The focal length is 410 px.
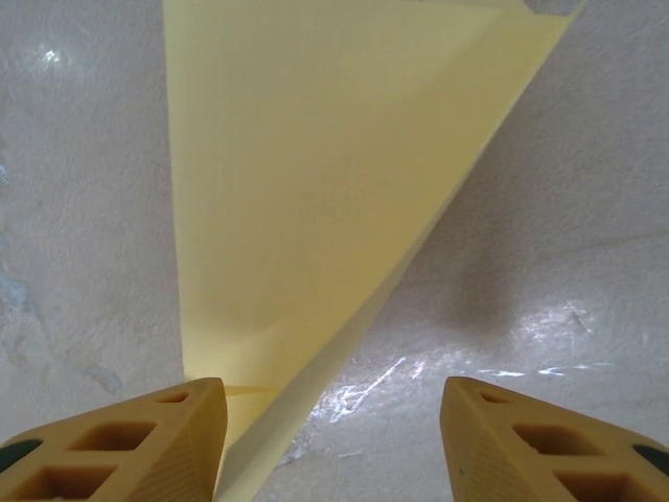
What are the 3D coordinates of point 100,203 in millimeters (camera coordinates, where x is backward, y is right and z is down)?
(-124, -70, -14)

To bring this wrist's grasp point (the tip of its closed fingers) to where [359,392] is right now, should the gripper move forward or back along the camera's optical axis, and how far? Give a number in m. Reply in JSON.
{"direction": "forward", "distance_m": 0.029}

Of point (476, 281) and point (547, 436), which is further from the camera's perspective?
point (476, 281)

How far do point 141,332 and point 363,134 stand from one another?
94 millimetres

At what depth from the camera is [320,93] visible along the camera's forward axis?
0.102 metres

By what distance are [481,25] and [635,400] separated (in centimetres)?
10.1

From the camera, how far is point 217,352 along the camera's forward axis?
12.9cm

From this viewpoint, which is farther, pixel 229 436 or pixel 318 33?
pixel 229 436

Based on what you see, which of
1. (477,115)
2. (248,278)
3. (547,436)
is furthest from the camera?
(248,278)

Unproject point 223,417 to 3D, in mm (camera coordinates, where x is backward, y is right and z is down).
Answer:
(-93, -25, 38)

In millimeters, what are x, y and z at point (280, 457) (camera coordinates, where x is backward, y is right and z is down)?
(-135, -17, 69)

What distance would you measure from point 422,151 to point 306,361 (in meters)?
0.068

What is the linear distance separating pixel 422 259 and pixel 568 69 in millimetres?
54

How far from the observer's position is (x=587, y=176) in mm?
95

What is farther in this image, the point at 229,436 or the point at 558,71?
the point at 229,436

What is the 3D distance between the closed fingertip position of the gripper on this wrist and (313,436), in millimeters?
45

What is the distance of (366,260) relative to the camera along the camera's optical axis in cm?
11.1

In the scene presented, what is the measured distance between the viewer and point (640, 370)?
0.104 m

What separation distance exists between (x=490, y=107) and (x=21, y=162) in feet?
0.446

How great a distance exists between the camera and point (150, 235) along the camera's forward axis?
12.3cm

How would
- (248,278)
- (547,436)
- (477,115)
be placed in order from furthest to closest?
(248,278), (477,115), (547,436)

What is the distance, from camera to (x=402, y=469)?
0.127 meters

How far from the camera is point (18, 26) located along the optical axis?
0.114 meters

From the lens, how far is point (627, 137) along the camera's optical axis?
0.298 ft

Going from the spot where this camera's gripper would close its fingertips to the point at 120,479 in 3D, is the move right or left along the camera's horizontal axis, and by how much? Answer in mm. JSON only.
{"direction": "left", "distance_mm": 29}

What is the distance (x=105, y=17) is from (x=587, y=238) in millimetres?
135

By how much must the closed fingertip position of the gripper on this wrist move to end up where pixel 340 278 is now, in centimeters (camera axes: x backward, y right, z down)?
(-2.0, 0.2, -2.6)
